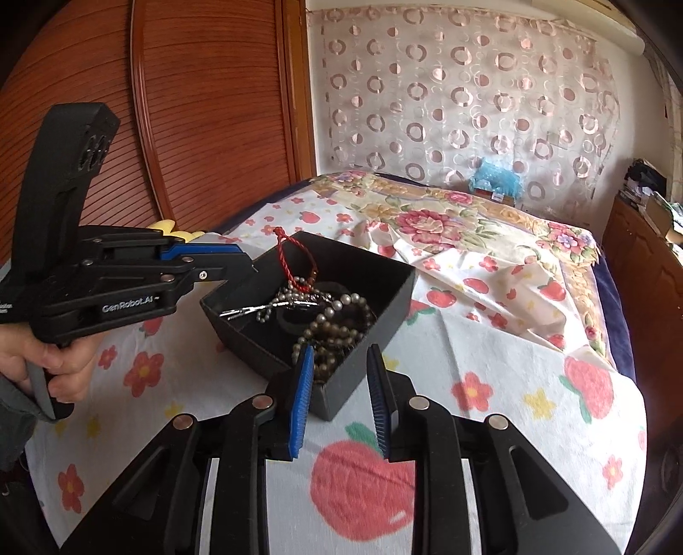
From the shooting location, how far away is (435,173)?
1.772 meters

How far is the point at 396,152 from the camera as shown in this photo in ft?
5.969

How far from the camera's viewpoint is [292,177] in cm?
127.4

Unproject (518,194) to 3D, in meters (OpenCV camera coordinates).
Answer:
(1.235, -0.646, 1.433)

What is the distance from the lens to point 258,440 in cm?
6.1

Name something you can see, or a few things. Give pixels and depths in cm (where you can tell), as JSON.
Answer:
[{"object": "wooden panel wall", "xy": [213, 107], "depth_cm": 72.6}, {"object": "floral bedspread", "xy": [430, 222], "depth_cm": 97.7}, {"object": "black box", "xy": [366, 337]}, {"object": "white sheet", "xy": [491, 354], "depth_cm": 20.1}, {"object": "red braided cord", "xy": [290, 260]}]

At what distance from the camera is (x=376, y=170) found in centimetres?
199.9

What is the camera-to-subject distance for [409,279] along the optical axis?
0.646 ft

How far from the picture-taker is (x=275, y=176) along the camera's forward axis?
116.7 centimetres

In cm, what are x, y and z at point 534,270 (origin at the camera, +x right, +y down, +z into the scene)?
(53.6, -4.8, 58.2)

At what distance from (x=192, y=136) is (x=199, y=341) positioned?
0.856 metres

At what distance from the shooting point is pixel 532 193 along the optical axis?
1411 mm

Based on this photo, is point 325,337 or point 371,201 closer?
point 325,337

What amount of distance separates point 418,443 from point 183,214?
1002 millimetres

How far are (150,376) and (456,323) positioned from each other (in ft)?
0.990

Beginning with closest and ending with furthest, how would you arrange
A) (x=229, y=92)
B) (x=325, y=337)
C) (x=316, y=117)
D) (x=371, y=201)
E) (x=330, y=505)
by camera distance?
(x=330, y=505)
(x=325, y=337)
(x=229, y=92)
(x=371, y=201)
(x=316, y=117)

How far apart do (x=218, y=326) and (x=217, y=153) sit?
3.056 feet

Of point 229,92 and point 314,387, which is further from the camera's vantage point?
point 229,92
